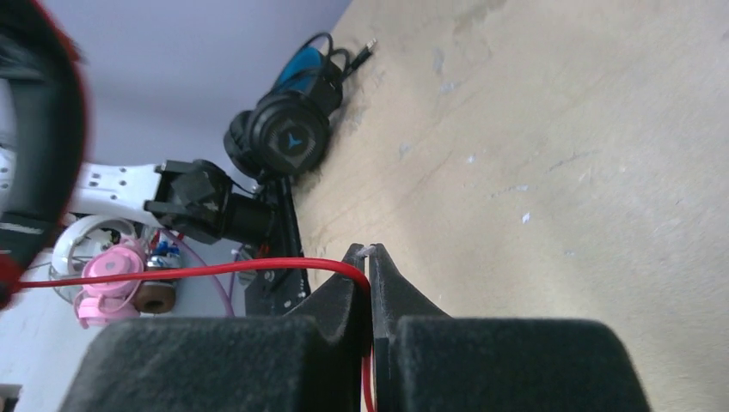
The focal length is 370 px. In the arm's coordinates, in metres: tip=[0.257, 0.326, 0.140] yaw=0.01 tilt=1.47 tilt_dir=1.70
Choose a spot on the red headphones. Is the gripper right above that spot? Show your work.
Red headphones: at (39, 70)
Going straight down, the gripper lands at: (531, 307)
Error right in the picture ≈ -0.089 m
Error up in the picture ≈ 0.085 m
Picture right, in the arm's axes = (cos(yaw), sin(yaw)) = (cos(0.01), sin(0.01)) = (1.000, 0.010)
Picture up, in the arm's axes = (-sin(yaw), cos(yaw)) = (-0.010, 1.000)
Move = error right × picture right + error up × picture up = -0.089 × (1.000, 0.010) + 0.085 × (-0.010, 1.000) = (-0.090, 0.084) m
Goal = tip + move = (0.257, 0.326) + (-0.090, 0.084) = (0.167, 0.410) m
Distance to move = √((-0.090)² + 0.084²) = 0.123 m
Lined up (within 0.02 m)? 0.123 ≥ 0.02, so no
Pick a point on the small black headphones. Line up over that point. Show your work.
Small black headphones: at (277, 136)
Going straight down, the gripper lands at: (531, 307)
Error right in the picture ≈ -0.218 m
Error up in the picture ≈ 0.230 m
Picture right, in the arm's axes = (cos(yaw), sin(yaw)) = (cos(0.01), sin(0.01)) = (1.000, 0.010)
Picture up, in the arm's axes = (-sin(yaw), cos(yaw)) = (-0.010, 1.000)
Move = error right × picture right + error up × picture up = -0.218 × (1.000, 0.010) + 0.230 × (-0.010, 1.000) = (-0.220, 0.228) m
Goal = tip + move = (0.257, 0.326) + (-0.220, 0.228) = (0.037, 0.554) m
Distance to move = √((-0.220)² + 0.228²) = 0.317 m
Lined up before the move (within 0.02 m)? 0.317 ≥ 0.02, so no
